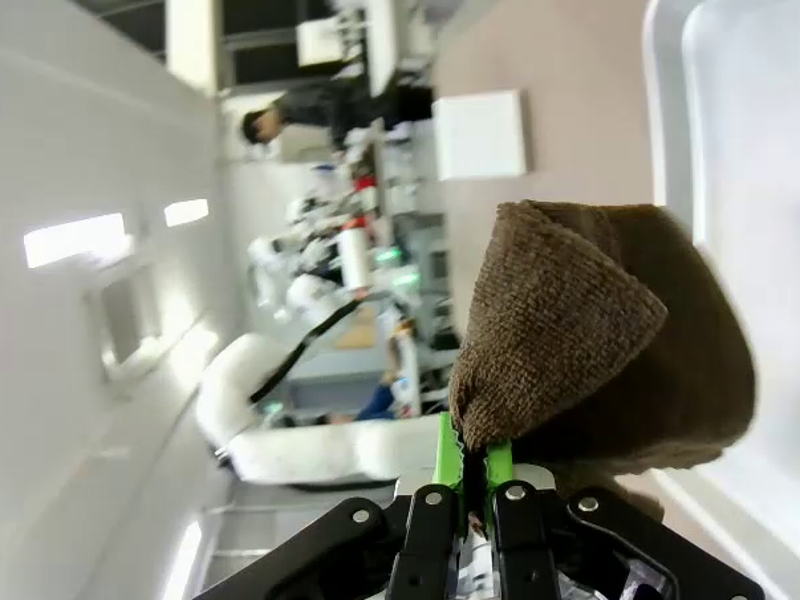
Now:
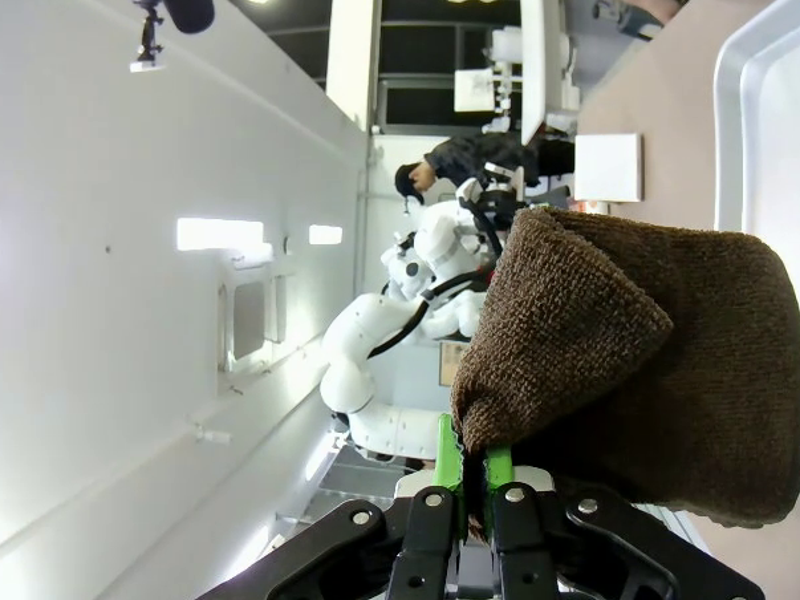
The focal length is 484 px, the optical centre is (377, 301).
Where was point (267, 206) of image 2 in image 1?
[120, 197]
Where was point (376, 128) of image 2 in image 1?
[224, 91]
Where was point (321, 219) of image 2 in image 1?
[179, 197]
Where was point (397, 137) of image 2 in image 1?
[247, 96]
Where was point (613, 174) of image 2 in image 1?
[489, 143]
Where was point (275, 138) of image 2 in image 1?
[118, 124]
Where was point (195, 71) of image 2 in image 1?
[24, 71]
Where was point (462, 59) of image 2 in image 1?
[304, 11]
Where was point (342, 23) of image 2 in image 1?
out of view
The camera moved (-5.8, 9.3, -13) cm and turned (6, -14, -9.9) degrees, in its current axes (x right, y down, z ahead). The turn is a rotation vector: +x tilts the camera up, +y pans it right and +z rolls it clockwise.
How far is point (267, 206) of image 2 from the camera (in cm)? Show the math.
Same point in image 1: (120, 197)
Lens distortion: too large to triangulate
Depth ~ 350.2 cm
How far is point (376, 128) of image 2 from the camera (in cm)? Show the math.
Same point in image 1: (224, 91)
Lens distortion: too large to triangulate
Depth ~ 599.6 cm
